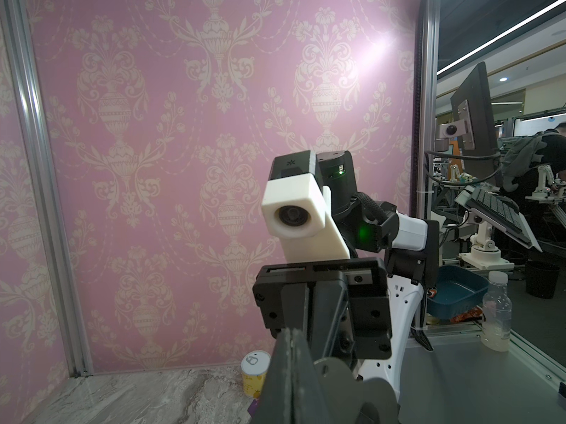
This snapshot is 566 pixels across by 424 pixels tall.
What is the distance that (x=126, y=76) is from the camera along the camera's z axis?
61.9cm

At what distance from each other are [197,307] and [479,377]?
2.516 feet

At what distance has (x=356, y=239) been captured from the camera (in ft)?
0.93

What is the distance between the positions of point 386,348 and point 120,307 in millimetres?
797

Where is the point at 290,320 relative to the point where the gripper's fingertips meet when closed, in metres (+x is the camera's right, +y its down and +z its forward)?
(0.002, 0.015, 0.059)

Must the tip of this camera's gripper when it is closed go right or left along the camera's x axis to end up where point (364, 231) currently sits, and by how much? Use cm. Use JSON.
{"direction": "right", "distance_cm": 9.5}

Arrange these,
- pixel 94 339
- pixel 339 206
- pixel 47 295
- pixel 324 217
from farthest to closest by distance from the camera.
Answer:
1. pixel 94 339
2. pixel 47 295
3. pixel 339 206
4. pixel 324 217

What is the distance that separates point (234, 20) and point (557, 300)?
3.24 meters

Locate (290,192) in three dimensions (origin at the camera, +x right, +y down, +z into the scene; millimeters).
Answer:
(5, -11, 139)

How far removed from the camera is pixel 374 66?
2.026 ft

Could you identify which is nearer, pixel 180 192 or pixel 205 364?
pixel 180 192

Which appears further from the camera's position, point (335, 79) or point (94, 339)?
point (94, 339)

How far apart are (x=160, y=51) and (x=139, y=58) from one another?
55mm

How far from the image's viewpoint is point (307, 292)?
165mm

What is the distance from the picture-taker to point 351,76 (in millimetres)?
621

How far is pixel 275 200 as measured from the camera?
0.14m

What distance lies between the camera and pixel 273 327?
20.0cm

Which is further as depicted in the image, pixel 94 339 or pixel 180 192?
pixel 94 339

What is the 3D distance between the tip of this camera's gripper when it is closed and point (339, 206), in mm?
166

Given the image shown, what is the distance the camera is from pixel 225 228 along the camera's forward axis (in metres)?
0.69

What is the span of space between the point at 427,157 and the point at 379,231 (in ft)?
1.38

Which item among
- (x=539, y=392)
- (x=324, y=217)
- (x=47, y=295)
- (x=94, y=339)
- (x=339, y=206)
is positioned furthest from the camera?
(x=94, y=339)

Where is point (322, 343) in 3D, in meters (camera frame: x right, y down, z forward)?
(0.023, 0.070, 0.137)

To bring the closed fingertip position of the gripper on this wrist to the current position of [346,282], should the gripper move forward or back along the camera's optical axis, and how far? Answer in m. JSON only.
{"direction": "forward", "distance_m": 0.072}

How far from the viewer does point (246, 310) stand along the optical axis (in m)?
0.73

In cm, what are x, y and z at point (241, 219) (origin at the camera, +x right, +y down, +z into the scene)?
(-11.8, 2.1, 68.8)

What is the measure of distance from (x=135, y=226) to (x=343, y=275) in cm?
68.9
